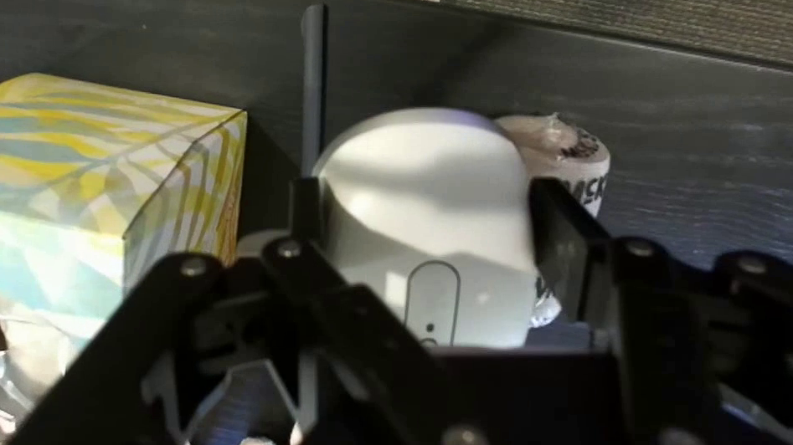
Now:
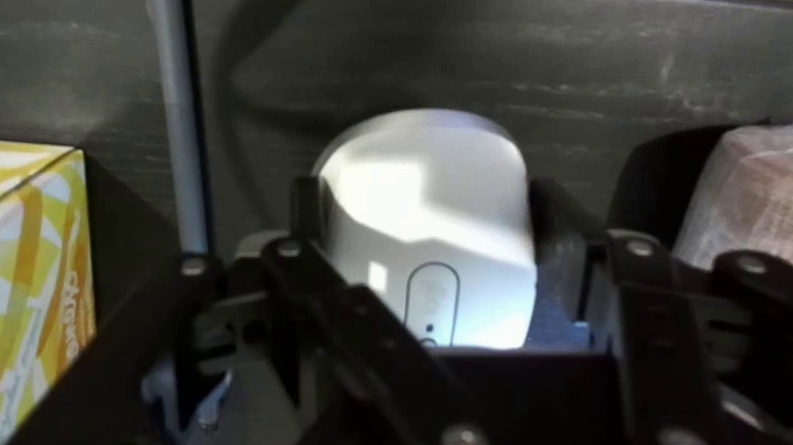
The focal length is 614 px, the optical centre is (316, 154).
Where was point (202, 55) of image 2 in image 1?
[329, 58]
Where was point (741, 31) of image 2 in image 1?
[682, 70]
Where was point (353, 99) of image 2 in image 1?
[422, 94]
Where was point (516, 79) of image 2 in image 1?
[530, 89]
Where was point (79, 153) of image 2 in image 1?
[245, 113]
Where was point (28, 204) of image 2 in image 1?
[224, 137]
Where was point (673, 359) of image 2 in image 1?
on the gripper
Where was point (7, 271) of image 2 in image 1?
[214, 172]
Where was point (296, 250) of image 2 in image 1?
on the gripper
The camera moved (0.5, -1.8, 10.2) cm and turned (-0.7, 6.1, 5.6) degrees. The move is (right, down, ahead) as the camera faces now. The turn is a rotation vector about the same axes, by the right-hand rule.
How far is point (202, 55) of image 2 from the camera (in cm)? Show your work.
Same point in image 1: (329, 58)
Lens distortion: small
Corrected for the turn = (329, 58) rotated by (0.7, -6.1, -5.6) degrees = (254, 52)
Parallax in x = 254 − 202 = 52 px
Pixels from centre = 254 − 316 = -62 px
Depth = (focal length × move right − pixels from centre × move ahead) ÷ parallax = (614 × 0.5 − (-62) × 10.2) ÷ 52 = (307 − (-632.4)) ÷ 52 = 939.4 ÷ 52 = 18.1 cm
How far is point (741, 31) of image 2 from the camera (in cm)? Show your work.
Same point in image 1: (682, 70)
Lens distortion: small
Corrected for the turn = (682, 70) rotated by (0.7, -6.1, -5.6) degrees = (590, 37)
Parallax in x = 590 − 741 = -151 px
Pixels from centre = 590 − 316 = 274 px
Depth = (focal length × move right − pixels from centre × move ahead) ÷ parallax = (614 × 0.5 − 274 × 10.2) ÷ (-151) = (307 − 2794.8) ÷ (-151) = -2487.8 ÷ (-151) = 16.5 cm
